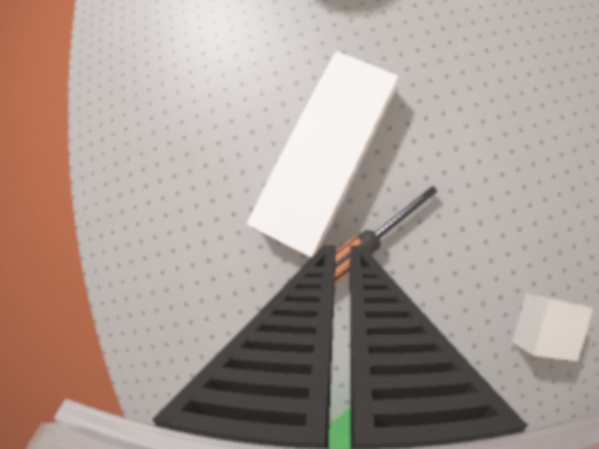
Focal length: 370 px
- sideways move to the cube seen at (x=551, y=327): 12.1 cm right
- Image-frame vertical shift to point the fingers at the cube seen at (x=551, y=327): Down
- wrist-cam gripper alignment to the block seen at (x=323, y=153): 1.2 cm left and 0.6 cm up
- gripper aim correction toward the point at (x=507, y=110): 11.3 cm right and 3.0 cm up
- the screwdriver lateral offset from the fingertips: 1.8 cm right
